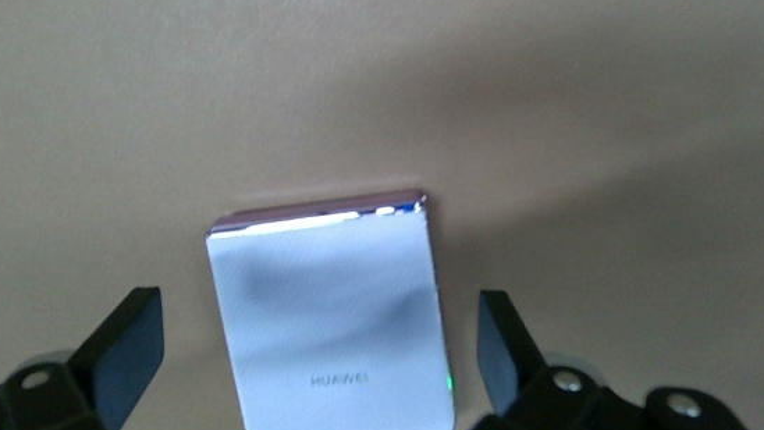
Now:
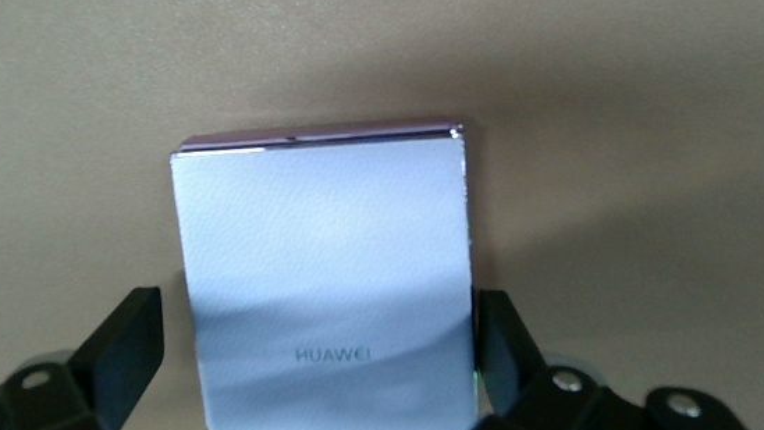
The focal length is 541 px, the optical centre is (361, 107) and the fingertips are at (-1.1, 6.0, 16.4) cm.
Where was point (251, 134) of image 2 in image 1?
[265, 214]
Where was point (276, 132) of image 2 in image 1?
[284, 211]
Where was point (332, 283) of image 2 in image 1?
[335, 325]
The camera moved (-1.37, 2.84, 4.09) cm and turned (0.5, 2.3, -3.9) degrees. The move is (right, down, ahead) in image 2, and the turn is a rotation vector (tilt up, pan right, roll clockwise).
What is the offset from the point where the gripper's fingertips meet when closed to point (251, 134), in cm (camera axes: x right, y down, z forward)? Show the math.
In image 1: (265, 214)
Lens distortion: small
With the camera's turn undone = (265, 214) rotated by (-0.5, -2.3, 3.9) degrees = (235, 212)
Disparity in y = 212 - 134 = 78 px
Pixels from centre = 212 - 107 = 105 px
Depth = (focal length × move down - pixels from centre × move ahead) / disparity = (541 × 2.84 - 105 × 4.09) / 78 = (1536.44 - 429.45) / 78 = 1106.99 / 78 = 14.2 cm
Right of the camera = (x - centre x) × depth / focal length = (251 - 361) × 14.2 / 541 = -2.9 cm
Down from the camera = (y - centre y) × depth / focal length = (134 - 107) × 14.2 / 541 = 0.7 cm
From the fingertips = (right, down, depth) - fingertips = (-2.9, 0.7, 14.2) - (-1.1, 6.0, 16.4) = (-1.8, -5.3, -2.2) cm
Between the fingers? no
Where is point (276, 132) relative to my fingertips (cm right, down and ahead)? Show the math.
In image 1: (284, 211)
Lens distortion: small
With the camera's turn undone = (284, 211) rotated by (-0.5, -2.3, 3.9) degrees = (254, 210)
Disparity in y = 210 - 132 = 78 px
Pixels from centre = 210 - 107 = 103 px
Depth = (focal length × move down - pixels from centre × move ahead) / disparity = (541 × 2.84 - 103 × 4.09) / 78 = (1536.44 - 421.27) / 78 = 1115.17 / 78 = 14.3 cm
Right of the camera = (x - centre x) × depth / focal length = (276 - 361) × 14.3 / 541 = -2.2 cm
Down from the camera = (y - centre y) × depth / focal length = (132 - 107) × 14.3 / 541 = 0.7 cm
From the fingertips = (right, down, depth) - fingertips = (-2.2, 0.7, 14.3) - (-1.1, 6.0, 16.4) = (-1.1, -5.3, -2.1) cm
Between the fingers? no
